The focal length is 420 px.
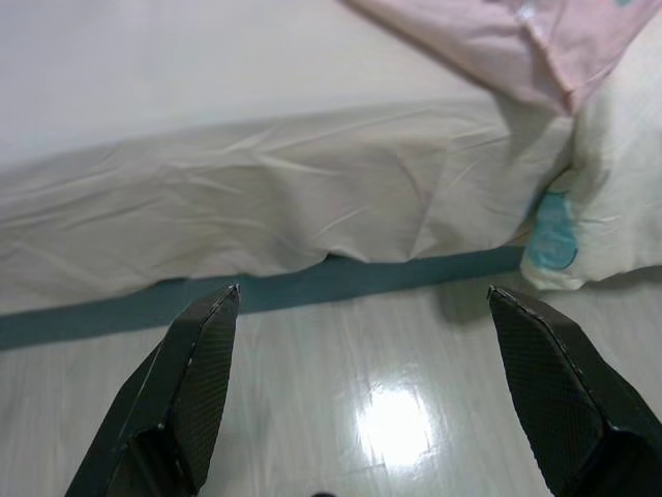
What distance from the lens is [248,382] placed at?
66.5 cm

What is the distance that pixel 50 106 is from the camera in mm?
346

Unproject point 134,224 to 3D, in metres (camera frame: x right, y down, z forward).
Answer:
(-0.206, -0.018, 0.391)

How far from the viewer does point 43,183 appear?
0.341 metres

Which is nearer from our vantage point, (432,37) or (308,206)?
(432,37)

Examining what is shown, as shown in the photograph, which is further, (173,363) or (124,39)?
(124,39)

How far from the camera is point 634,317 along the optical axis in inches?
29.11

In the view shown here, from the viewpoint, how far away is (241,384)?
26.11 inches

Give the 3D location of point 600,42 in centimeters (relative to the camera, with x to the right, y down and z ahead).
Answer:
(19.1, -15.0, 31.0)

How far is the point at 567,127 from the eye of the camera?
0.374 metres

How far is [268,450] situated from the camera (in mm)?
625

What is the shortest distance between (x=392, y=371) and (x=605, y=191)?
0.428 m

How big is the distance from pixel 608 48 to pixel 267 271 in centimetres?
41.0

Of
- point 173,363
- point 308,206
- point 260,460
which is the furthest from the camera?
point 260,460

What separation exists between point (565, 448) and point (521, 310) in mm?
29

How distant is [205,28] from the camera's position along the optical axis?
375 millimetres

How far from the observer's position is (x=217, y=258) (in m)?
0.482

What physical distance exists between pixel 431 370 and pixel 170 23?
0.607m

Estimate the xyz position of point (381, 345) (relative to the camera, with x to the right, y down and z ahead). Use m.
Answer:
(0.061, 0.174, 0.689)

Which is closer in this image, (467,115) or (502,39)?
(502,39)

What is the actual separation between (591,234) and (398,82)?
254mm

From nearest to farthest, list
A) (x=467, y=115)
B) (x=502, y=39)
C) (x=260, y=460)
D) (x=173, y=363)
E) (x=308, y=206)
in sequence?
(x=173, y=363), (x=502, y=39), (x=467, y=115), (x=308, y=206), (x=260, y=460)
